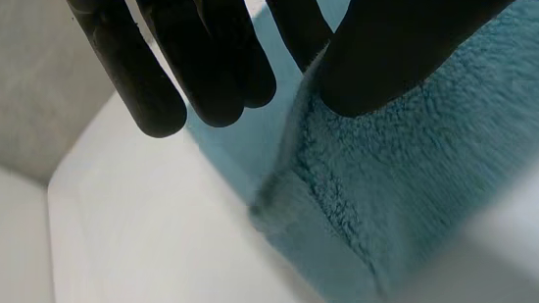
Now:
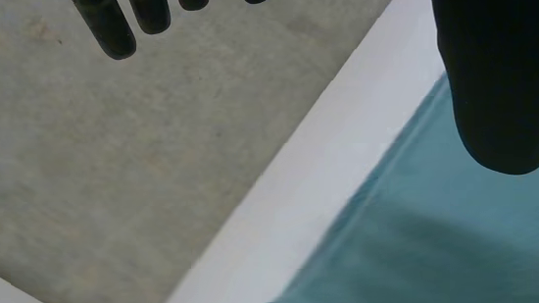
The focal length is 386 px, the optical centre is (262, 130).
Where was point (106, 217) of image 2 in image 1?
[2, 60]
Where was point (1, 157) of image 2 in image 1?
out of view
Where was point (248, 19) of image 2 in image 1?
out of view
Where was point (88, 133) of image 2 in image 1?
out of view
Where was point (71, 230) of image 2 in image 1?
out of view
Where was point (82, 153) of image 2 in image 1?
out of view
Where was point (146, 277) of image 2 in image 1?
[52, 120]
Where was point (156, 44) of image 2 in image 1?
out of view
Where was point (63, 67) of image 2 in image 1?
out of view
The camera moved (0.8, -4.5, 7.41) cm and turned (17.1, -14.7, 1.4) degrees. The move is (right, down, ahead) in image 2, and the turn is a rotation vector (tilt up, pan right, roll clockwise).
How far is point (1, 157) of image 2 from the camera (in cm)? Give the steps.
Match in image 1: out of view, so can't triangulate
Depth: about 55.5 cm
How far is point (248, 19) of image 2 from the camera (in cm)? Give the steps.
Match in image 1: out of view, so can't triangulate
Depth: about 64.3 cm
